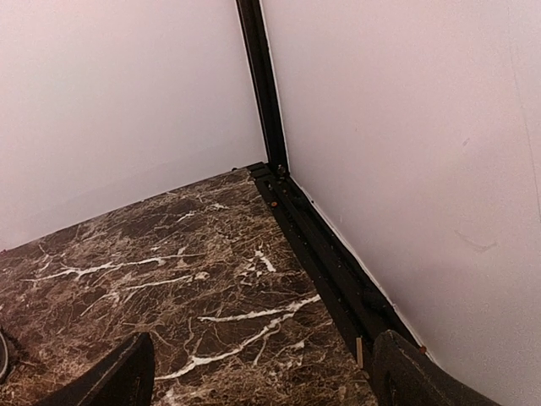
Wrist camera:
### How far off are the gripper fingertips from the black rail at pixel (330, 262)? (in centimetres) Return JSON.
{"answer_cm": 22.8}

